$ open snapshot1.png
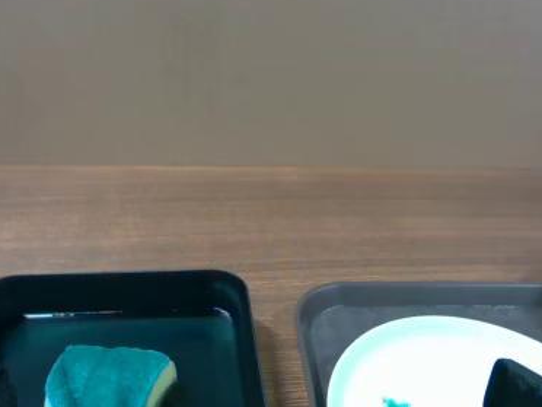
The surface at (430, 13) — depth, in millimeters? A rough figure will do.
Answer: 551 millimeters
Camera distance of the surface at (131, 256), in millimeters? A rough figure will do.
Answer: 426 millimeters
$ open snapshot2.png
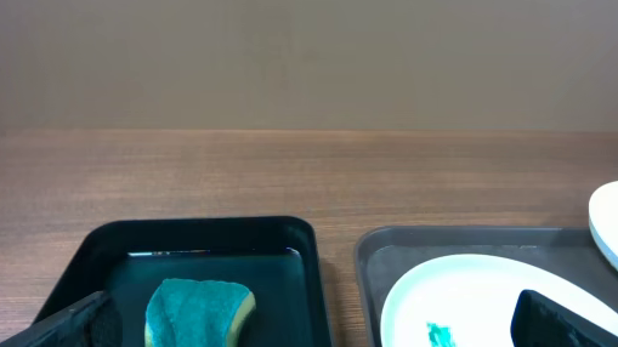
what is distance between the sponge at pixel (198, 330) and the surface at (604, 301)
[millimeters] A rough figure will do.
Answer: 327 millimeters
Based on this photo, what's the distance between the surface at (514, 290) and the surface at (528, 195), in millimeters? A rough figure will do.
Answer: 189 millimeters
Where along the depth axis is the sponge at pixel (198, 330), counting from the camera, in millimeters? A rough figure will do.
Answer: 254 millimeters
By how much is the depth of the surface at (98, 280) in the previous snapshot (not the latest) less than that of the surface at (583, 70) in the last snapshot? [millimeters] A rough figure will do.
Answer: 265 millimeters
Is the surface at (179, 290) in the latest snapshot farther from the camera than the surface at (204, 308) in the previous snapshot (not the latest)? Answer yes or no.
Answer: No
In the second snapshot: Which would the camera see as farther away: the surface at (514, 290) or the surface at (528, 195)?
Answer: The surface at (528, 195)
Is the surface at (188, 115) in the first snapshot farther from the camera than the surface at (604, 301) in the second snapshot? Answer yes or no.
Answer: Yes
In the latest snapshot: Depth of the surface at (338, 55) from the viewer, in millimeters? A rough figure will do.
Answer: 553 millimeters
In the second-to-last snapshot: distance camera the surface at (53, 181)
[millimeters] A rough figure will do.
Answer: 548 millimeters
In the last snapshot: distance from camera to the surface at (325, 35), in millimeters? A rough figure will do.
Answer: 538 millimeters
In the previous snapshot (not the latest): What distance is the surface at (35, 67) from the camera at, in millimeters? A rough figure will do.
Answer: 517 millimeters
